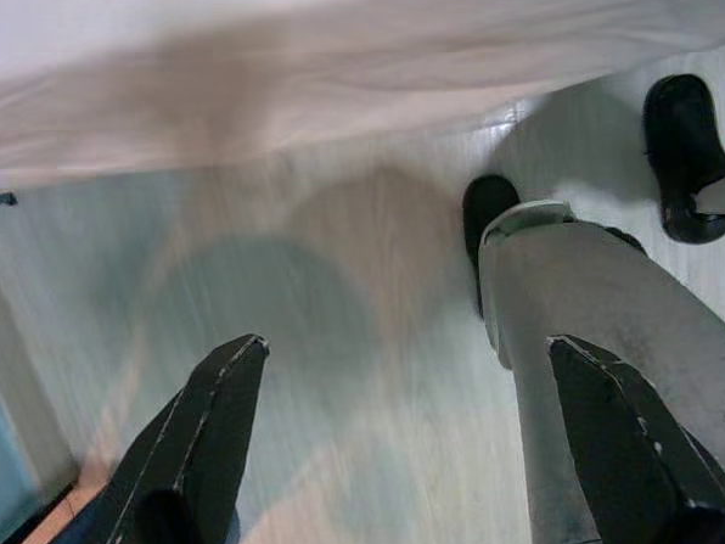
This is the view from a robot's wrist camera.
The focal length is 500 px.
### Does the camera see the point at x=235, y=240 at a greater distance than the point at x=409, y=89?
A: Yes
B: No
A: Yes

### Does the camera see the point at x=71, y=471 at a greater distance than the point at x=141, y=220?
A: Yes
B: No
A: Yes

### how far is the point at x=409, y=89 from the point at x=39, y=471 in real life
A: 76.4 cm
B: 187.2 cm
C: 119.6 cm
A: 76.4 cm

